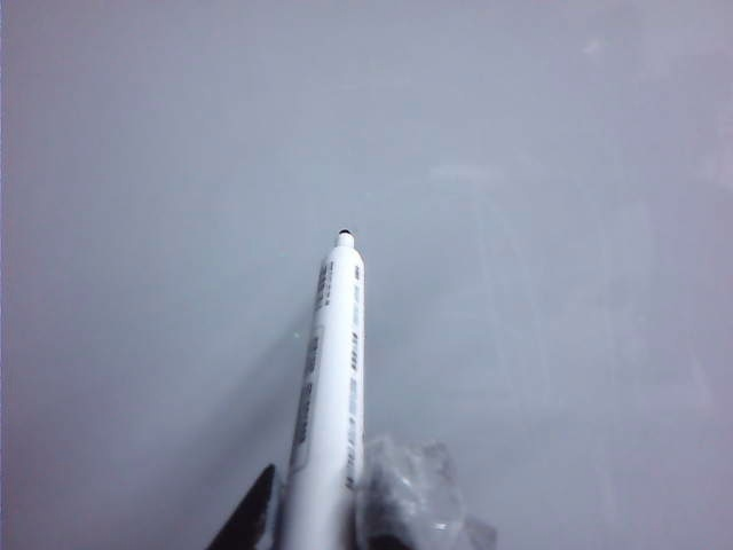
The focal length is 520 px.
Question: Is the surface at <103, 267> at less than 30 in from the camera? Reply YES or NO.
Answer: YES

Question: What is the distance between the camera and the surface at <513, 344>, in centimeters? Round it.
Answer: 26 cm, roughly.

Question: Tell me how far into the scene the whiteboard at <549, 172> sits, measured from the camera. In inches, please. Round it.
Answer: The camera is 9 in from the whiteboard at <549, 172>.

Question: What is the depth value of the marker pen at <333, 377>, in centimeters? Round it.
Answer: It's roughly 11 cm from the lens.

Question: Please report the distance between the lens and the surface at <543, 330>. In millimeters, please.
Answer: 250 mm from the camera.

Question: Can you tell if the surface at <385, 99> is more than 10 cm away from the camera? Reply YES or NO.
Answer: YES

